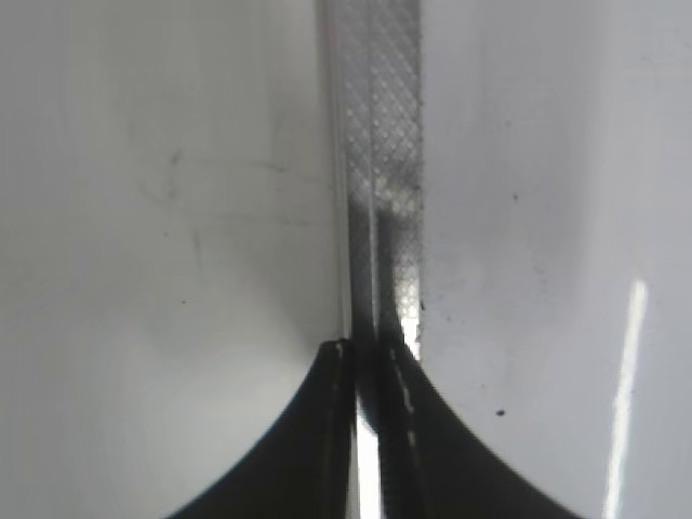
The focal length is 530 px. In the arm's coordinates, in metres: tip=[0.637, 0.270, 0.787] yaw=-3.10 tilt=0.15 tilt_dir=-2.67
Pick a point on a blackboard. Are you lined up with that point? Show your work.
Blackboard: pixel (519, 216)
Going straight down, the gripper lands at: (354, 384)
Gap right in the image ≈ 0.035 m
Gap up in the image ≈ 0.041 m
Image right, in the arm's axes = (cos(yaw), sin(yaw)) = (cos(-3.10), sin(-3.10)) = (-0.999, -0.042)
Image up, in the arm's axes = (-sin(yaw), cos(yaw)) = (0.042, -0.999)
Move = gap right * image right + gap up * image up = 0.035 * (-0.999, -0.042) + 0.041 * (0.042, -0.999) = (-0.033, -0.042) m
Goal = tip + move = (0.637, 0.270) + (-0.033, -0.042) = (0.604, 0.228) m
Distance to move = sqrt((-0.033)^2 + (-0.042)^2) = 0.053 m
Lined up (within 0.02 m)? 0.053 >= 0.02, so no
